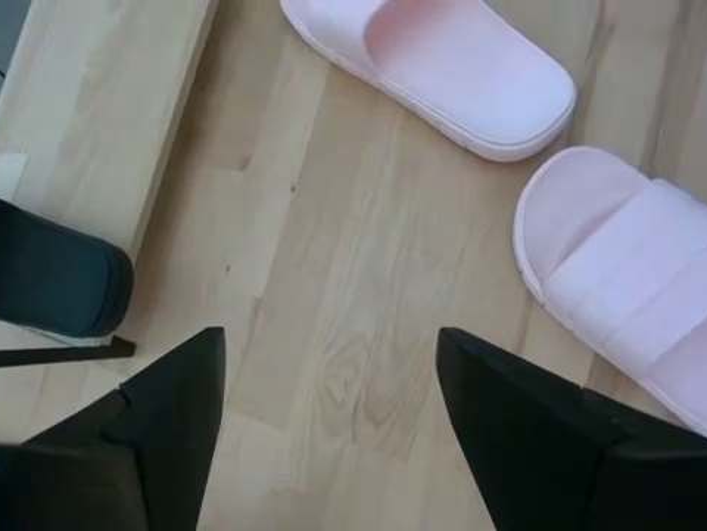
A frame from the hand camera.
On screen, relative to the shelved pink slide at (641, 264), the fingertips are lower.
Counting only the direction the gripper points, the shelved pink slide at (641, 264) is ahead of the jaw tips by 15.4 centimetres.
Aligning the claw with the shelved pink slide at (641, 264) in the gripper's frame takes 18.4 centimetres right and 3.2 centimetres down.
